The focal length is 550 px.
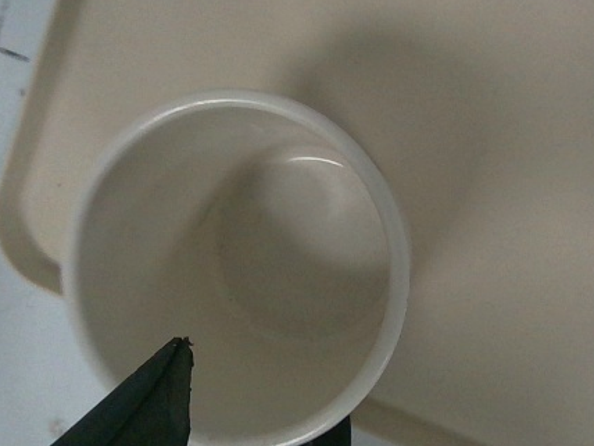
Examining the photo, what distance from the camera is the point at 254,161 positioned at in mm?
234

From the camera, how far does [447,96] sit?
0.22 meters

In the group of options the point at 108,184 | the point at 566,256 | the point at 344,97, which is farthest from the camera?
the point at 344,97

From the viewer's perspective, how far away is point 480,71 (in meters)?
0.22

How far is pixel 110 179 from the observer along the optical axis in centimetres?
15.9

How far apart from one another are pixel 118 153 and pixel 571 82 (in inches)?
6.62

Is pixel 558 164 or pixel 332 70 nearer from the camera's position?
pixel 558 164

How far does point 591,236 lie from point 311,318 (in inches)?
4.55

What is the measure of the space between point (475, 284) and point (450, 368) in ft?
0.12

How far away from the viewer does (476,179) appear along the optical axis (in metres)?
0.21

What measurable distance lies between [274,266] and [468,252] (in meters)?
0.08

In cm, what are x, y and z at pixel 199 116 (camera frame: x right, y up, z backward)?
(-2.6, 2.9, -15.4)

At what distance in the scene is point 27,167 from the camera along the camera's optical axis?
0.865 feet

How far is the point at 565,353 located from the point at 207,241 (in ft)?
0.49

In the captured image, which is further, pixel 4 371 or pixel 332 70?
pixel 4 371

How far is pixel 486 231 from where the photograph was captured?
213mm

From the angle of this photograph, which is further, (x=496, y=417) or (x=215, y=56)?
(x=215, y=56)

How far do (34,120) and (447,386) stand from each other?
8.45 inches

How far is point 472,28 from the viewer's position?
0.713 ft

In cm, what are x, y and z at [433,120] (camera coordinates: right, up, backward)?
(5.6, 4.2, -22.0)

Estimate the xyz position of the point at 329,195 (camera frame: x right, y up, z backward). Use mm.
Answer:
(14, 12, -229)

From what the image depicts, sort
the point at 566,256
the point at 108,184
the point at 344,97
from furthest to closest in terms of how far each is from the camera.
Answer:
the point at 344,97, the point at 566,256, the point at 108,184

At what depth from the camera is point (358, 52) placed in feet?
0.75
